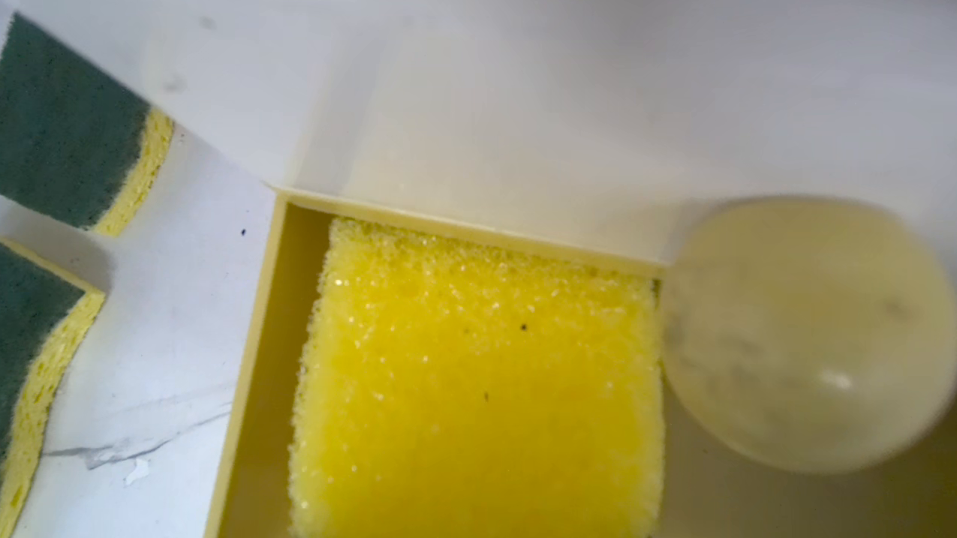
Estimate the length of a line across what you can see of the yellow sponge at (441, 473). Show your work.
Actual size ~ 6.3 cm
Opposite edges: (290, 470), (661, 479)
Size in pixels = sqrt((661 - 290)**2 + (479 - 470)**2) = 371 px
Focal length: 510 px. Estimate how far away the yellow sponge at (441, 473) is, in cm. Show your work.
Distance from the camera = focal length * actual size / size in pixels = 510 * 6.3 / 371 = 8.7 cm
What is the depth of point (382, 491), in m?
0.082
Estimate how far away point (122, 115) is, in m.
0.181
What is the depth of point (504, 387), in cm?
8.9
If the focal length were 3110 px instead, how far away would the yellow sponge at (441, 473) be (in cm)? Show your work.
Distance from the camera = focal length * actual size / size in pixels = 3110 * 6.3 / 371 = 52.8 cm
